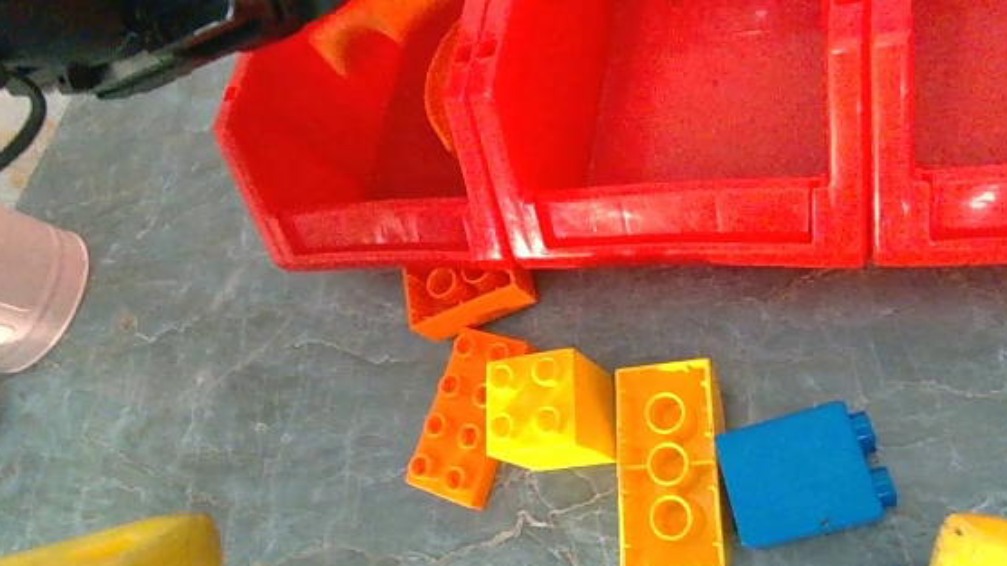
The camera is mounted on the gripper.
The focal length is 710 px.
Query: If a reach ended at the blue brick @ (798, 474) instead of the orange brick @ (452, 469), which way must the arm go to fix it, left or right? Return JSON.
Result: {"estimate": "left"}
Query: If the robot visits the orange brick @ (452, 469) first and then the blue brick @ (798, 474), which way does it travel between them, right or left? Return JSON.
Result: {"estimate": "right"}
